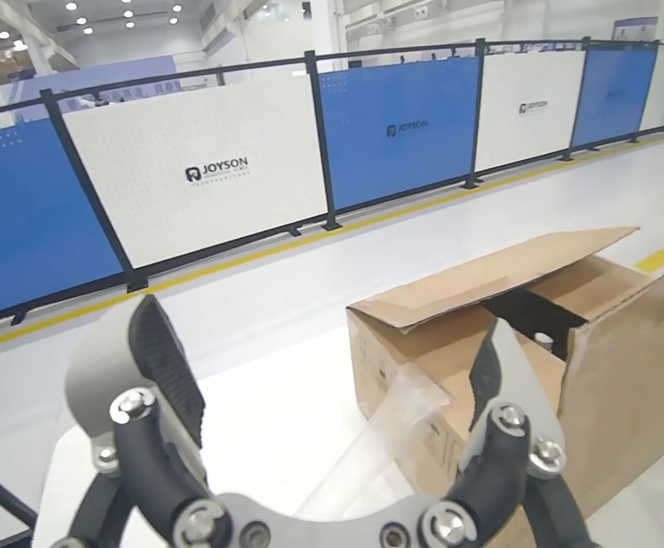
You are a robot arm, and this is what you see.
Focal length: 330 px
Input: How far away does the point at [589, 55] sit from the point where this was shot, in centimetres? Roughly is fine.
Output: 292 centimetres
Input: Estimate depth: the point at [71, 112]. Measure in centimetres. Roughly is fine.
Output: 173 centimetres
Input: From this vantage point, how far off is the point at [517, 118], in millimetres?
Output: 2958 millimetres
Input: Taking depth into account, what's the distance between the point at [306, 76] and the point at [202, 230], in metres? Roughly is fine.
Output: 1.20 metres
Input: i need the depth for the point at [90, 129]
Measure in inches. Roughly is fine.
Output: 70 inches
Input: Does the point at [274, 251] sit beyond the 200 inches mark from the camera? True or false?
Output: false
